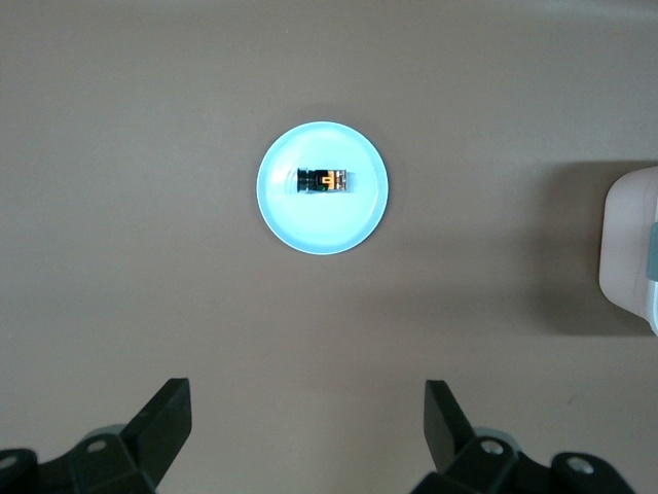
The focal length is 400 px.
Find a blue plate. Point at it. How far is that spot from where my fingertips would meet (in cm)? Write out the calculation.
Where the fingertips would meet: at (307, 402), depth: about 16.4 cm
Blue plate: at (283, 216), depth: about 57.9 cm
Ahead = object depth - fingertip depth = 57.9 - 16.4 = 41.5 cm
Right of the fingertips: about -6.1 cm
Down from the fingertips: about -11.3 cm
Straight-line distance = sqrt(ahead^2 + right^2 + down^2) = sqrt(41.5^2 + (-6.1)^2 + (-11.3)^2) = 43.4 cm
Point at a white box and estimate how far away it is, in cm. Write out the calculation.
Position in the image: (624, 247)
Edges: (628, 174), (628, 310)
Apparent size = 310 - 174 = 136 px
Actual size: about 18.1 cm
Depth = focal length * actual size / apparent size = 400 * 18.1 / 136 = 53.2 cm
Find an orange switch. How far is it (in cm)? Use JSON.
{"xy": [322, 182], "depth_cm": 54.5}
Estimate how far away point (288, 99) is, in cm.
56.5
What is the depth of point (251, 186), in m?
0.581
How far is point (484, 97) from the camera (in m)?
0.558
